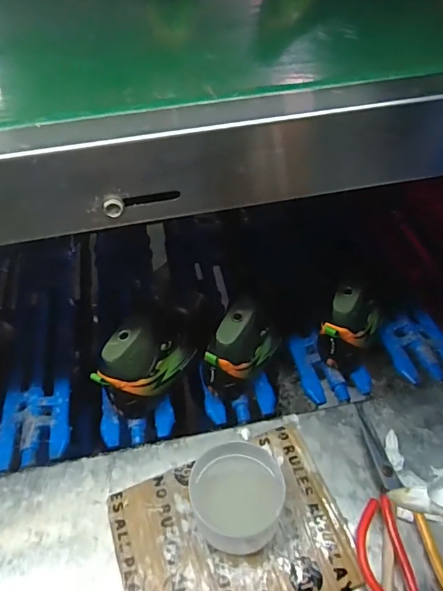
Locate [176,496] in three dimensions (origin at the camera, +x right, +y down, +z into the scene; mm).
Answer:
(-50, 226, 540)

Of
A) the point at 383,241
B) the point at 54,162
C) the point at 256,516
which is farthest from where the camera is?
the point at 383,241

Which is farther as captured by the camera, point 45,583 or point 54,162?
point 45,583

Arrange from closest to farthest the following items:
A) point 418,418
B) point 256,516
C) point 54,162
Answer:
1. point 54,162
2. point 256,516
3. point 418,418

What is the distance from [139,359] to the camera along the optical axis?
0.597 metres

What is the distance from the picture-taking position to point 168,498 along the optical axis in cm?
54.0

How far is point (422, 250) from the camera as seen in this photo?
0.953 m

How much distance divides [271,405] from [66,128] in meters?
0.467

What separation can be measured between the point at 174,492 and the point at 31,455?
21.4cm

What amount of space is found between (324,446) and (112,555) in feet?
0.881

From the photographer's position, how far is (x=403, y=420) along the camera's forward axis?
61.5cm

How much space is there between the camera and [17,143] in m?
0.343

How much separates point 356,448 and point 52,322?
19.73 inches

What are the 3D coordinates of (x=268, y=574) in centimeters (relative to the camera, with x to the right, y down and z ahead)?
(4.8, 28.2, 49.1)

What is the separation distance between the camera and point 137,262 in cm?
92.0

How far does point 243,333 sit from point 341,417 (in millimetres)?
171

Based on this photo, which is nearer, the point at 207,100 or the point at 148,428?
the point at 207,100

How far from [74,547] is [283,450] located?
253 mm

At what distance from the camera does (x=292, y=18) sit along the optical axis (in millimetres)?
594

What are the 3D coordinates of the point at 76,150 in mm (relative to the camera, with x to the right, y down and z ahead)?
(-104, -105, 332)

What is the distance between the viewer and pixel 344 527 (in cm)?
52.0

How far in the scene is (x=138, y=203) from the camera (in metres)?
0.375

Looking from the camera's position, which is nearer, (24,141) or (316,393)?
(24,141)
